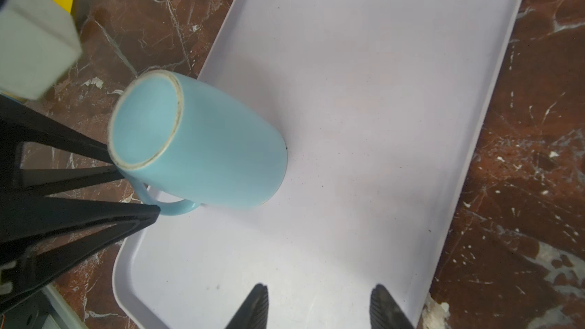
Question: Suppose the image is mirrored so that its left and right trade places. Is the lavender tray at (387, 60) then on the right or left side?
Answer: left

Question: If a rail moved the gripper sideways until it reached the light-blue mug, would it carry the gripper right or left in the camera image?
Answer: left

